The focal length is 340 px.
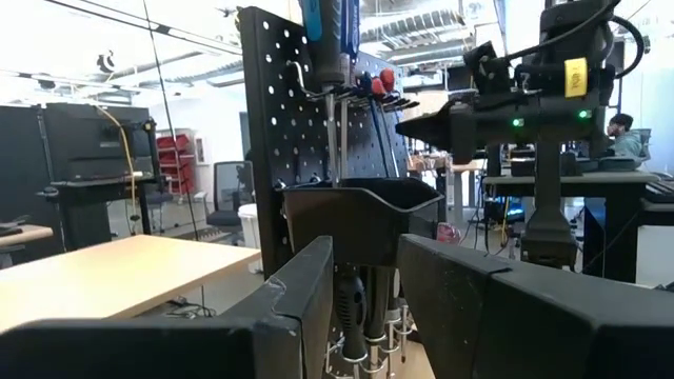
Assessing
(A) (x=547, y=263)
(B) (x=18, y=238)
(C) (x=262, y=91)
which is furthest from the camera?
(B) (x=18, y=238)

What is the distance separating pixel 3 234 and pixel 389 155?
2.274 m

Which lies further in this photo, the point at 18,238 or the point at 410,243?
the point at 18,238

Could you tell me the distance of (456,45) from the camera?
434.1 centimetres

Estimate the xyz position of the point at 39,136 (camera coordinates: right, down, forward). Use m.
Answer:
(-2.012, -0.380, 2.261)

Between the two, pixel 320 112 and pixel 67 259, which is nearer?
pixel 320 112

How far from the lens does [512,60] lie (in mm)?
349

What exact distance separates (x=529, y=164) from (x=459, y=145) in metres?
0.902

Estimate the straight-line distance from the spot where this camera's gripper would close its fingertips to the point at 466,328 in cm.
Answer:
4.6

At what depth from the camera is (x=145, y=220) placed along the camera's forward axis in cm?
260.7

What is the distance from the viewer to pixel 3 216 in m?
2.201

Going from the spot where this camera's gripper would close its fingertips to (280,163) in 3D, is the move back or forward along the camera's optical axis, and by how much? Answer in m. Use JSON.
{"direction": "forward", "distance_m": 0.184}

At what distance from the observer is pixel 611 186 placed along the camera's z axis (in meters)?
0.992

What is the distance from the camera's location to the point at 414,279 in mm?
94

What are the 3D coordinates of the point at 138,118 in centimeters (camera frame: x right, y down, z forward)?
(-151.1, -56.0, 254.3)

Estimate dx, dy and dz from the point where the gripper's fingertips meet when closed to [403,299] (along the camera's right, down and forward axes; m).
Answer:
(0.069, 0.112, 0.310)

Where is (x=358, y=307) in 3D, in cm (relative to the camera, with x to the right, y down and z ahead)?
(1.6, 10.1, 29.9)

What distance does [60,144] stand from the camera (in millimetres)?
2240

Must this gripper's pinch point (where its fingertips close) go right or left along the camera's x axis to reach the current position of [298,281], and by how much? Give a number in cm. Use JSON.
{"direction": "left", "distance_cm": 1.9}

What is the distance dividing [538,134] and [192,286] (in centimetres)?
93.4

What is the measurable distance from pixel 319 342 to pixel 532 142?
365 mm

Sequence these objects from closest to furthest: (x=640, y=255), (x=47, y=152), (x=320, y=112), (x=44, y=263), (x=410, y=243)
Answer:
(x=410, y=243) < (x=320, y=112) < (x=640, y=255) < (x=44, y=263) < (x=47, y=152)

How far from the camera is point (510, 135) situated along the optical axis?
1.180 ft

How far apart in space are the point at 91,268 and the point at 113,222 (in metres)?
1.744

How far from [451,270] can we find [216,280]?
1.076 m

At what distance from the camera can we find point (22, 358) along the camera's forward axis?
0.036 meters

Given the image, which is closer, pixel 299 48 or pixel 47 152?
pixel 299 48
